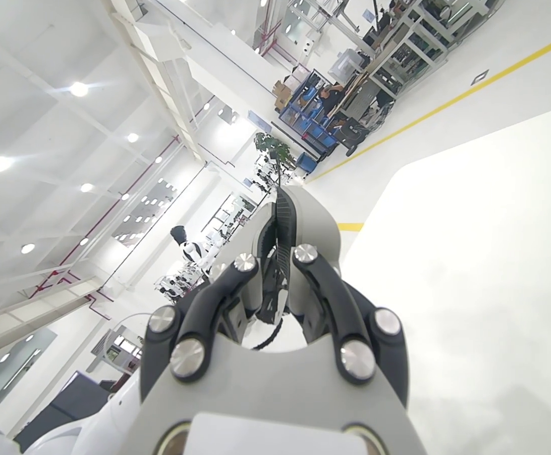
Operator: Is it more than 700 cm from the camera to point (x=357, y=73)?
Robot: No.
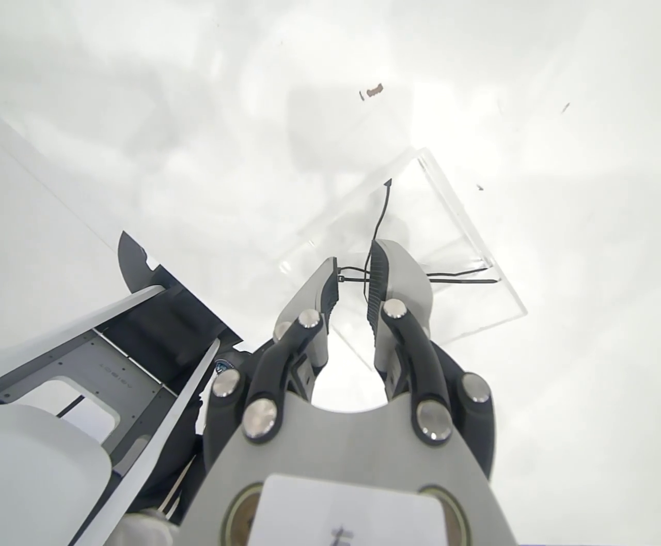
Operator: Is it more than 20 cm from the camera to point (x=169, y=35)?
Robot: No.
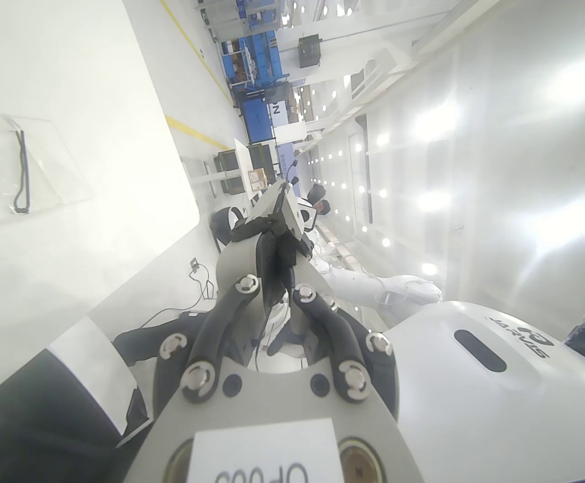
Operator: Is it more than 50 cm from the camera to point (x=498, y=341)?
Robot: No.
